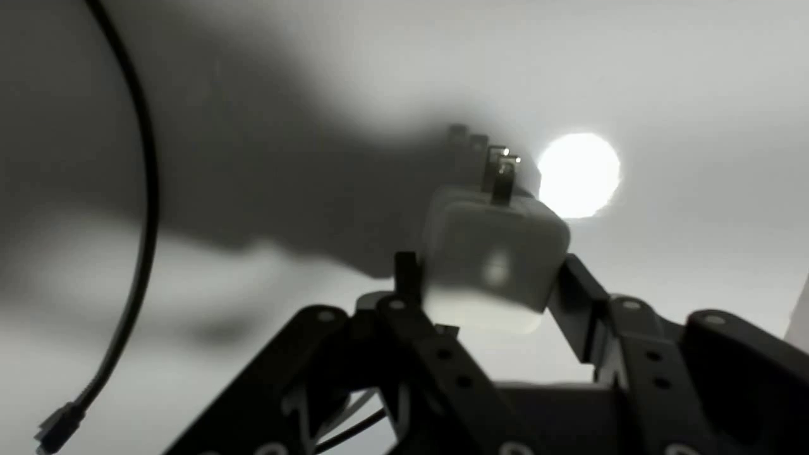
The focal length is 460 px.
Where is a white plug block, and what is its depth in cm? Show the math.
Location: (495, 244)
Endpoints: (421, 252), (558, 270)
Size in pixels = sqrt((558 - 421)^2 + (270 - 252)^2) = 138 px
Physical size ≈ 4.5 cm
Depth = focal length * physical size / size in pixels = 460 * 4.5 / 138 = 15.0 cm
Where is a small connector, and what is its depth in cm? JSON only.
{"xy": [60, 425], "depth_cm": 18.5}
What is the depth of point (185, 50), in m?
0.143
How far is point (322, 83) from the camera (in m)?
0.152
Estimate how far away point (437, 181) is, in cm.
17.0
